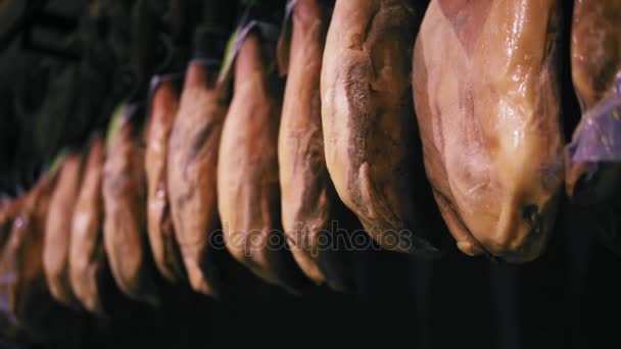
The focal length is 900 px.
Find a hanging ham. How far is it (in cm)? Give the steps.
Location: (254, 166)
Opposite edges: (248, 32), (263, 279)
Apparent size = √((263 − 248)² + (279 − 32)²) = 247 px
True size ≈ 58.0 cm
Depth = focal length × true size / apparent size = 900 × 58.0 / 247 = 211.3 cm
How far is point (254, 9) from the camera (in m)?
2.27
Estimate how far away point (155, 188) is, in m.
2.44
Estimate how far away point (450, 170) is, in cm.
165.7
